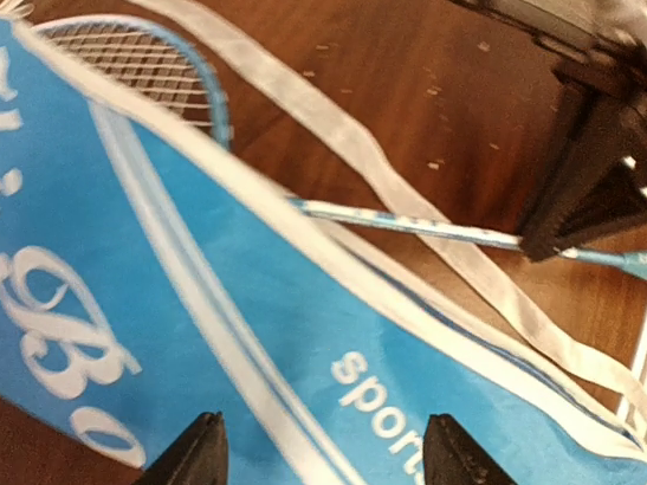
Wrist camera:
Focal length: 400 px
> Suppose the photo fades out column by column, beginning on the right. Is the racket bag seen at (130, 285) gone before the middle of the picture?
No
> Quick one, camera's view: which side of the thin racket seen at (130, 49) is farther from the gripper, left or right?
Left
